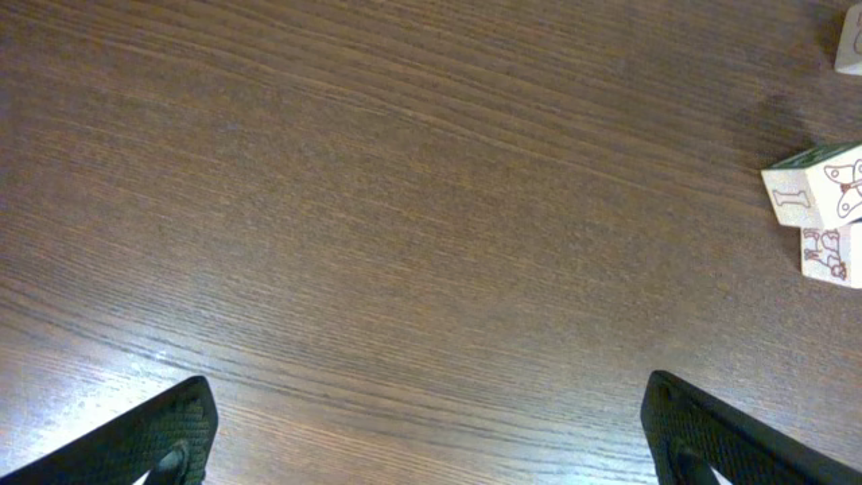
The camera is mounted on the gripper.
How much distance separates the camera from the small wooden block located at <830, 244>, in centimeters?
20.5
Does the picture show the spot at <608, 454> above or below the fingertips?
below
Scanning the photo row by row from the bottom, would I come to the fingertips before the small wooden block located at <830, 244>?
yes
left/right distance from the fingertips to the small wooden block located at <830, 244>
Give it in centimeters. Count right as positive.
18.9
